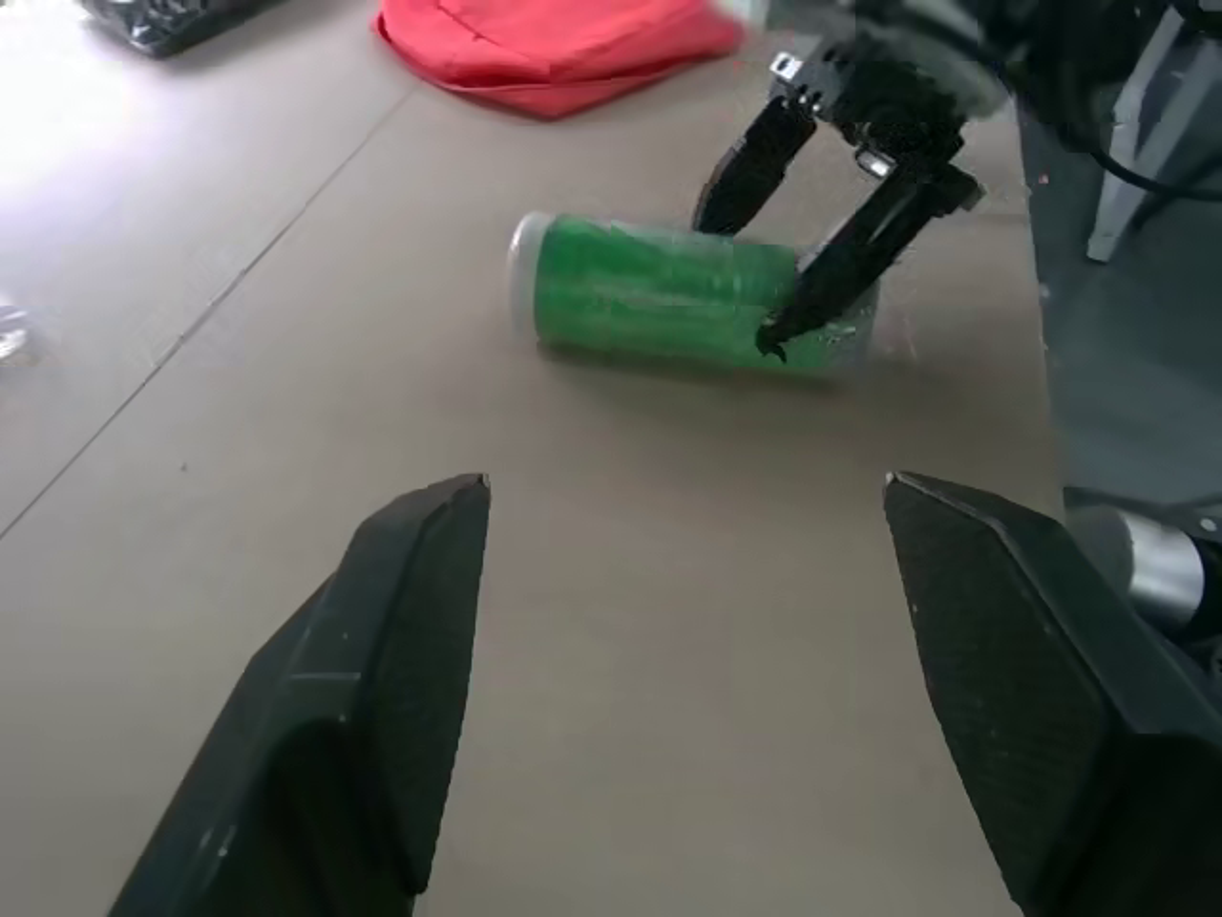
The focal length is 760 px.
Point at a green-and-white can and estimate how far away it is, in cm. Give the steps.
Location: (608, 287)
Edges: (511, 274), (870, 322)
Apparent span = √((870 − 511)² + (322 − 274)²) = 362 px
Physical span ≈ 13.6 cm
Distance from the camera = focal length × physical span ÷ apparent span = 760 × 13.6 ÷ 362 = 28.6 cm
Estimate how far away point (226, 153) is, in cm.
42.6
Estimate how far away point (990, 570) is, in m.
0.074
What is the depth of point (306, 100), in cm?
46.1
